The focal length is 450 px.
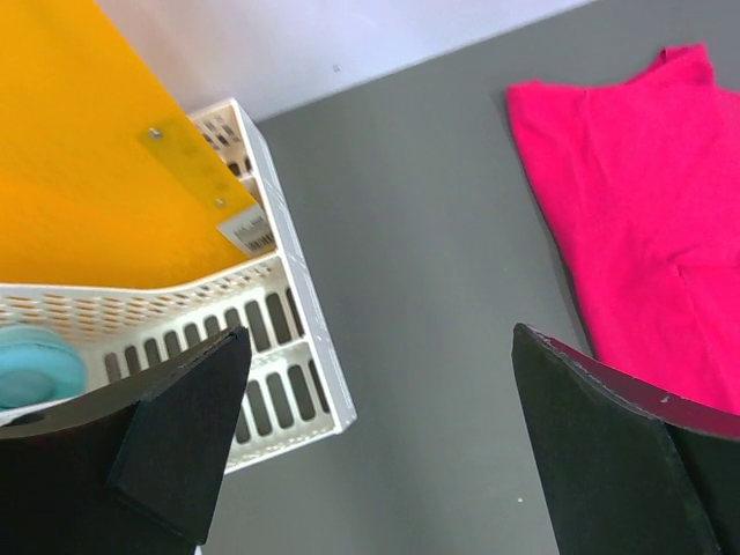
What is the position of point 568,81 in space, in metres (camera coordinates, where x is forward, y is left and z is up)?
(0.497, -0.213, 0.218)

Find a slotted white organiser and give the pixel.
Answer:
(288,335)

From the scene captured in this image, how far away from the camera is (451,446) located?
442 mm

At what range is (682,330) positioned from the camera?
16.97 inches

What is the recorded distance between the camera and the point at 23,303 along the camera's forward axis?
0.323 meters

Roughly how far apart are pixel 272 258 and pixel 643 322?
35.9cm

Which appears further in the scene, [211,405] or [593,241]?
[593,241]

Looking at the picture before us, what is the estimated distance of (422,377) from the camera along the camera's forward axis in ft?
1.497

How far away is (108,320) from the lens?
0.423 metres

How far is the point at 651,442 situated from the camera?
0.234 feet

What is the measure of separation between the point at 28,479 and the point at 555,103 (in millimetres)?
532

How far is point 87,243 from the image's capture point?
0.352 m

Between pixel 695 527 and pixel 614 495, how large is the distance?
0.064 ft

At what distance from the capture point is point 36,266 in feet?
1.134

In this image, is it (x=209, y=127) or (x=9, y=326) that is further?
(x=209, y=127)

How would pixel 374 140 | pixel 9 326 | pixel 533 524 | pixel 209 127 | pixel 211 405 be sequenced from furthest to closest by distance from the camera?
pixel 374 140
pixel 209 127
pixel 533 524
pixel 9 326
pixel 211 405

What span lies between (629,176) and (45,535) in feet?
1.730

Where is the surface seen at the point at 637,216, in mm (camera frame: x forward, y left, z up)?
(457, -267, 63)
